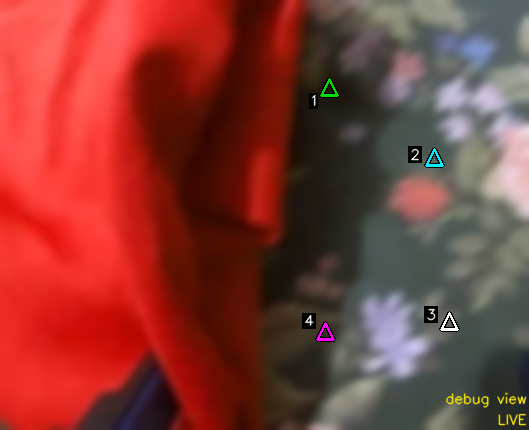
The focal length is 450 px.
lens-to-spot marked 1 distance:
7.4 inches
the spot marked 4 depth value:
5.5 inches
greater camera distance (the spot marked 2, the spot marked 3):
the spot marked 2
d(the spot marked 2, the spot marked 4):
3.0 inches
